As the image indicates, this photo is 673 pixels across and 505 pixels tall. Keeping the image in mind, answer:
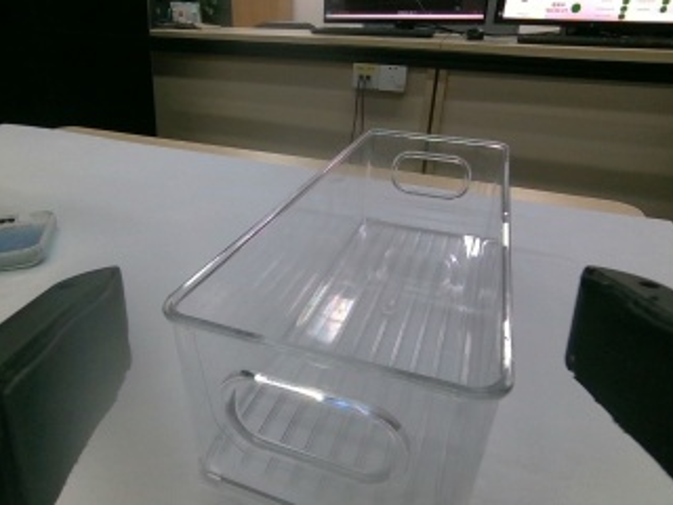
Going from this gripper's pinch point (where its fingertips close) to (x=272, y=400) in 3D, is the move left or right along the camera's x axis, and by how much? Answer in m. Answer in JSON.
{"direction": "left", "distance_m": 0.023}

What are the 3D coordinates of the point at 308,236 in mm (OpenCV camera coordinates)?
(-16, -8, 247)

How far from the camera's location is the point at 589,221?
391mm

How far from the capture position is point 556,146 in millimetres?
1426

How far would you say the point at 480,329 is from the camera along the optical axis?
0.253 meters

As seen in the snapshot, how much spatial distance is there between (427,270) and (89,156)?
1.325 feet

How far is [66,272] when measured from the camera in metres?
0.283

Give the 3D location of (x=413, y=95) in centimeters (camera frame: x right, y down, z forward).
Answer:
(24.1, -49.7, 146.6)

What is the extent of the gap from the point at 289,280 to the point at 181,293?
94 millimetres

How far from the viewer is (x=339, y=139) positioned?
156.9 cm

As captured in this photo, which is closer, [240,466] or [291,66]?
[240,466]

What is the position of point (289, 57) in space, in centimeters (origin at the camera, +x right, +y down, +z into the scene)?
(-15.7, -63.9, 149.1)

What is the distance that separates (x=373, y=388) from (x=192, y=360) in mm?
57

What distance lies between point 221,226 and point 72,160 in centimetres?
24.7

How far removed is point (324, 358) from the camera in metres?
0.119

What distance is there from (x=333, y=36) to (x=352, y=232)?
1.249 meters

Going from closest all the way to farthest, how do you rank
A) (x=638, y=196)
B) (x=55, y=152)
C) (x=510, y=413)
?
1. (x=510, y=413)
2. (x=55, y=152)
3. (x=638, y=196)

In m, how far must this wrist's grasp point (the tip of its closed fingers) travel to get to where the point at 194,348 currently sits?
0.054

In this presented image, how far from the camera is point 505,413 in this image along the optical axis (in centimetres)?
20.3

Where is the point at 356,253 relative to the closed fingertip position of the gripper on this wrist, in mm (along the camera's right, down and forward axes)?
(12, -6, 207)

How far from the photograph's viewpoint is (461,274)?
30.2cm

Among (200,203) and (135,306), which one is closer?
(135,306)

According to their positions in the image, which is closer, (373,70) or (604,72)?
(604,72)

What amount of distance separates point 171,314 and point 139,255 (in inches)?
7.73

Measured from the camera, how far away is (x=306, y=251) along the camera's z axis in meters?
0.246

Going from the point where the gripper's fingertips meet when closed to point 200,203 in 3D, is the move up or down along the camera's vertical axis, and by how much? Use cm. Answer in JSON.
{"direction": "up", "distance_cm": 4.9}

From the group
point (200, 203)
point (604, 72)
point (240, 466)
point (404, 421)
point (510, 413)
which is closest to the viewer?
point (404, 421)
